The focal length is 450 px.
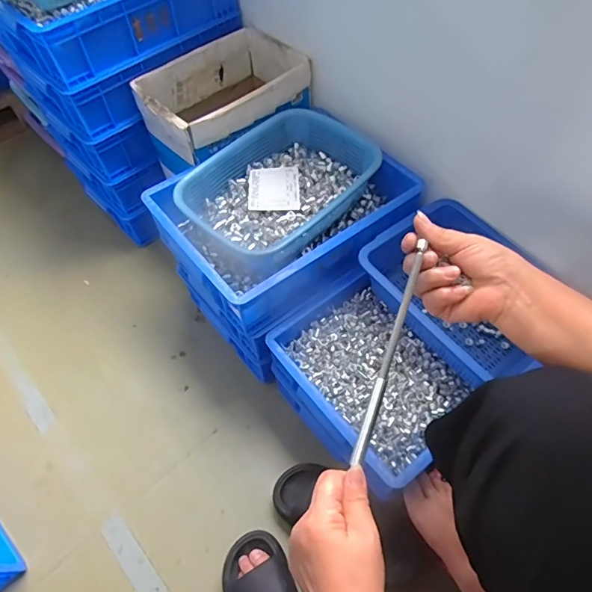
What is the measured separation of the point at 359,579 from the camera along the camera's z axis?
336 mm

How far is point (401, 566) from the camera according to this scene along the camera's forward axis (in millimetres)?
678

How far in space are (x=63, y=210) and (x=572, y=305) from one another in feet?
3.929

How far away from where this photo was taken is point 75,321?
101.2cm

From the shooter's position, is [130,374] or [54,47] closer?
[54,47]

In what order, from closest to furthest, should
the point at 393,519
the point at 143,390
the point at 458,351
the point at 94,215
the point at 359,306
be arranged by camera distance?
the point at 458,351 → the point at 393,519 → the point at 359,306 → the point at 143,390 → the point at 94,215

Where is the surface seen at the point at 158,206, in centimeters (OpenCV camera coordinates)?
(-23.4, -15.2, 76.4)

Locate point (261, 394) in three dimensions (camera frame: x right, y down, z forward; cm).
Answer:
(-6.8, 19.7, 90.0)

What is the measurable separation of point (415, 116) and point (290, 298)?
1.205 ft

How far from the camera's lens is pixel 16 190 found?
1241mm

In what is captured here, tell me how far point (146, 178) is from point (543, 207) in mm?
793

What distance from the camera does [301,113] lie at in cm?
86.1

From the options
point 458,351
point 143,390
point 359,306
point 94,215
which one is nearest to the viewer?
point 458,351

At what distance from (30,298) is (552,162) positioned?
1078 millimetres

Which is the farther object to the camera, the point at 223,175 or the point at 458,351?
the point at 223,175

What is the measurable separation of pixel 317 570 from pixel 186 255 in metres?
0.498

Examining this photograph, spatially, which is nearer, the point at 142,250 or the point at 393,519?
the point at 393,519

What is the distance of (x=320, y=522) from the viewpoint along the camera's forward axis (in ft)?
1.176

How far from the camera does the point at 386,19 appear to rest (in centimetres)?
67.7

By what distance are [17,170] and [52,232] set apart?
11.45 inches

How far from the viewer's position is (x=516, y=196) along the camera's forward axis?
69.8 cm

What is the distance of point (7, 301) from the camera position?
1035 millimetres

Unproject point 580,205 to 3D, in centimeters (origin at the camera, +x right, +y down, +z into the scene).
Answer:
(40.3, -12.9, 63.5)
